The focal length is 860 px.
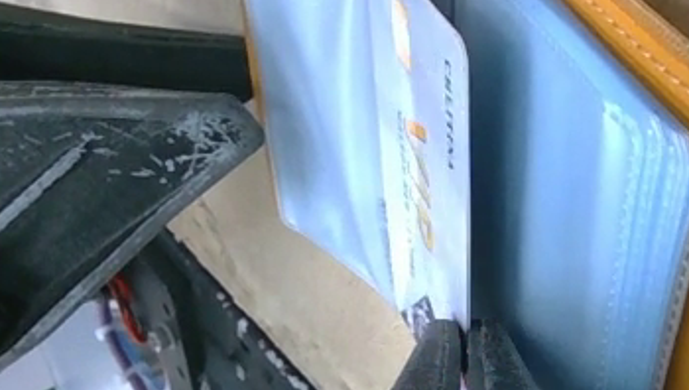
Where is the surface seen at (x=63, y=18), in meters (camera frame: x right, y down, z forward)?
(-0.066, -0.042, 0.221)

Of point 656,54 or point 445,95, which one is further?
point 445,95

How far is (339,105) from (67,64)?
0.08 metres

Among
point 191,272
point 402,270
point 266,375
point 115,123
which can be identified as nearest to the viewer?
point 402,270

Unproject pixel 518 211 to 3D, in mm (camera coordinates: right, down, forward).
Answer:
(26, 3, 125)

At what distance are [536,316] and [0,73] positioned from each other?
149mm

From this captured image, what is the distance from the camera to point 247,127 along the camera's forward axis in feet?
0.62

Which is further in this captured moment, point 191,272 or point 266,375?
point 191,272

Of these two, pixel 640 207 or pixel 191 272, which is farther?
pixel 191 272

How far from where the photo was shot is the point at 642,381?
111 mm

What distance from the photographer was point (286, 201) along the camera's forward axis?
0.705 feet

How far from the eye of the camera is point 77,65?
8.53 inches

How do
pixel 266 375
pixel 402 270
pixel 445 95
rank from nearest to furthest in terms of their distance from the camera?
pixel 445 95
pixel 402 270
pixel 266 375

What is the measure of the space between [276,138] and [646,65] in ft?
0.39

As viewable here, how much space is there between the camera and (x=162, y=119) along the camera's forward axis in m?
0.19

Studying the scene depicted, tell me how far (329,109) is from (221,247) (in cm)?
15.4

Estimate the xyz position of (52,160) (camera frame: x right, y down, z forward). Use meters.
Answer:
(-0.060, -0.007, 0.190)

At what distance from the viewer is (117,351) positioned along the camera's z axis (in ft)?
1.68

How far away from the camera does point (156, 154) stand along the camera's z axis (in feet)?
0.63

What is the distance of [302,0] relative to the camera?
0.17 metres

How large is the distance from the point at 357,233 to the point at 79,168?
0.06 metres

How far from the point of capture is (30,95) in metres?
0.18

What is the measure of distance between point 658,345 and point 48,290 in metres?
0.14
